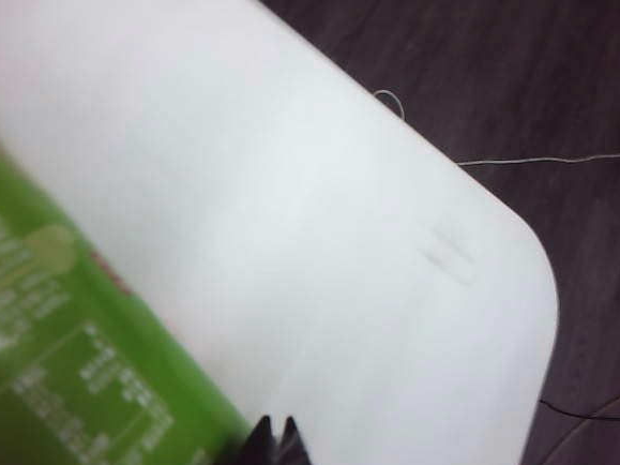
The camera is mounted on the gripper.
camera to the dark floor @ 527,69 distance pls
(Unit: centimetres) 115.2 centimetres
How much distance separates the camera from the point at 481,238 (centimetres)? 21.8 centimetres
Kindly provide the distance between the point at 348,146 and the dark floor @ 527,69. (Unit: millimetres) 1137 millimetres
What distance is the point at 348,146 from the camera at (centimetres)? 19.4 centimetres
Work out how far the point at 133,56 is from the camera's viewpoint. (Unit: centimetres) 16.3 centimetres
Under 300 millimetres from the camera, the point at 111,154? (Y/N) Y
